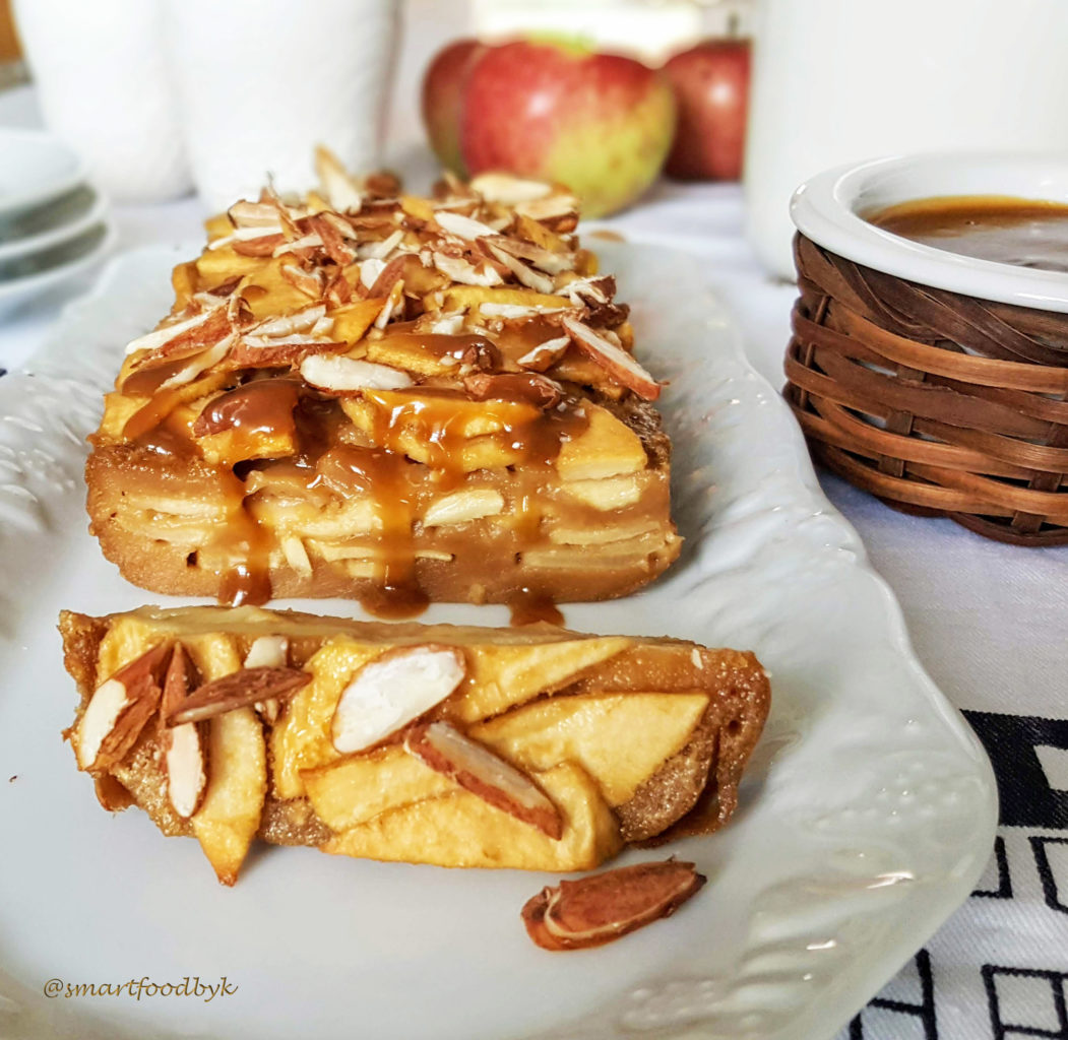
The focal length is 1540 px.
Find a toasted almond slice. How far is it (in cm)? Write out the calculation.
Pixel: (608, 905)
Opposite edges: (526, 928), (704, 876)
Span in the image = sqrt((704 - 526)^2 + (928 - 876)^2) = 185 px
Actual span ≈ 2.2 cm
Distance from the camera = focal length * actual span / span in the image = 1540 * 2.2 / 185 = 18.3 cm
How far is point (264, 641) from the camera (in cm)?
19.6
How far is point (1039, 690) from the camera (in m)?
0.225
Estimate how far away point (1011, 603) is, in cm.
24.4
